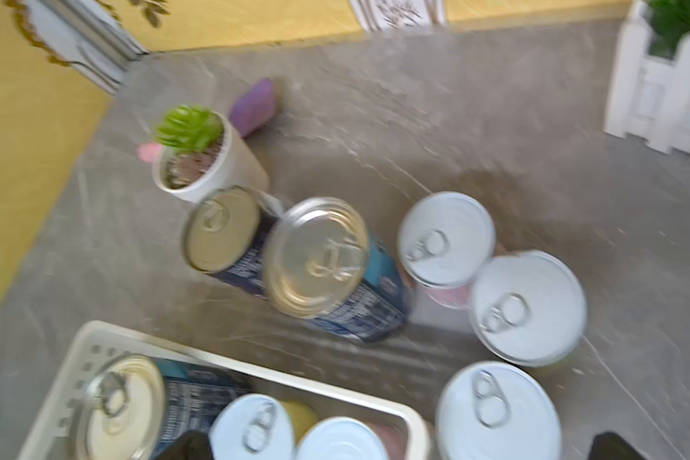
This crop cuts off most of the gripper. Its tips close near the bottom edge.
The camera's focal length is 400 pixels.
fingertips to the partly hidden small can at (528,306) under 400 millimeters? Return a boolean.
True
The yellow can at (498,429) sits on which side of the fingers, left or right?
Right
Determine the axial distance between the fingertips and the yellow can at (498,429). No need to be exact.
112 millimeters
